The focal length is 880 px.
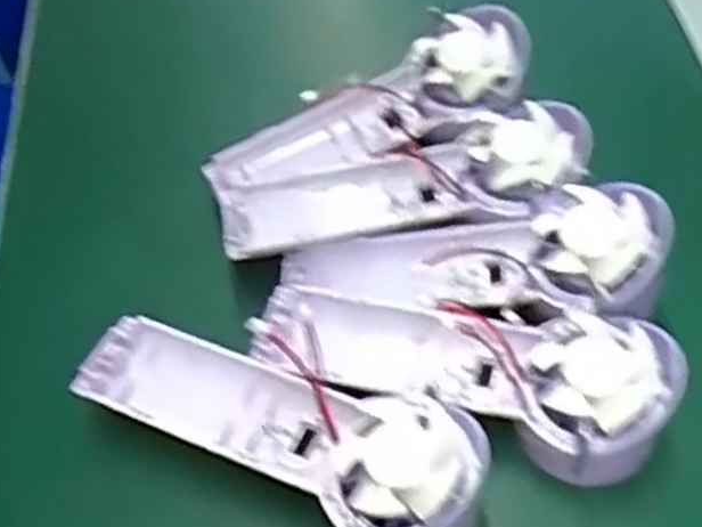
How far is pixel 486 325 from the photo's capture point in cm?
37.6

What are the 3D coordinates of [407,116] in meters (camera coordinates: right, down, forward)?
(0.030, -0.077, 0.469)

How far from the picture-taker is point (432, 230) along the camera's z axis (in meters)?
0.42

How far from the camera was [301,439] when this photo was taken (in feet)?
1.20

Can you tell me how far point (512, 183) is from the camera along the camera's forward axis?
1.343 feet

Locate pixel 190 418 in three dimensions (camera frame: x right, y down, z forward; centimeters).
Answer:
(-6.6, 6.4, 37.3)

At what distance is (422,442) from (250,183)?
17.0cm

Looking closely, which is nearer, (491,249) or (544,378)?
(544,378)

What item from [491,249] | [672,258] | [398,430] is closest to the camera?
[398,430]

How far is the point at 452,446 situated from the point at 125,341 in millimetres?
154

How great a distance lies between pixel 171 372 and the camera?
1.277 ft

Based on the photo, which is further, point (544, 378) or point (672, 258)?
point (672, 258)

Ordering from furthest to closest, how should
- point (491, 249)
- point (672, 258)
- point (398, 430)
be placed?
point (672, 258) → point (491, 249) → point (398, 430)

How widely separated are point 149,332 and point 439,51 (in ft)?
0.68

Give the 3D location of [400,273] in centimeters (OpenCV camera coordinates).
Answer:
(2.3, 0.5, 41.0)

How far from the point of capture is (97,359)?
0.39m

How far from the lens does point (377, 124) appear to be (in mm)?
476

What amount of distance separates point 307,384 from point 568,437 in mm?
110

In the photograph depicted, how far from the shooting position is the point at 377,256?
0.42 metres

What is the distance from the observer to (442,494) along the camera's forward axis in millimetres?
319

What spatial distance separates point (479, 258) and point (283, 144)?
0.13 metres

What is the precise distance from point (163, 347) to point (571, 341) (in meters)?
0.17
